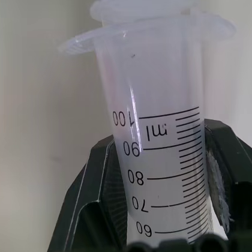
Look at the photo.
- How much distance separates the camera from the spot at 153,87? Answer in a sentence.
- The spot at 153,87 lies at roughly 7.2 centimetres from the camera.
- Tell me the distance from the camera to the spot at 116,117. Answer in a sentence.
- The camera sees the spot at 116,117 at a depth of 7.8 centimetres.
- What's the depth of the syringe at 154,129 in this frame? Answer in a sentence.
- The syringe at 154,129 lies at roughly 7.3 centimetres from the camera.
- How far from the camera would you say the spot at 184,177 is? Answer in a sentence.
- The depth at the spot at 184,177 is 7.7 centimetres.
- how far apart the syringe at 154,129 and the spot at 136,124
Answer in a sentence.
- The distance from the syringe at 154,129 to the spot at 136,124 is 0.6 centimetres.
